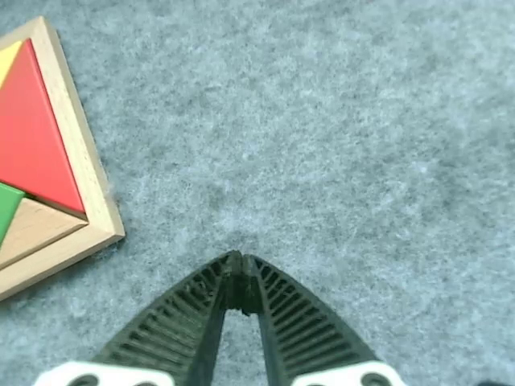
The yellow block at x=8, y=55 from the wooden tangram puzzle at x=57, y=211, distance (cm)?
roughly 8.6 cm
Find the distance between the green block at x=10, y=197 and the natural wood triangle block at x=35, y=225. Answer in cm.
About 1.8 cm.
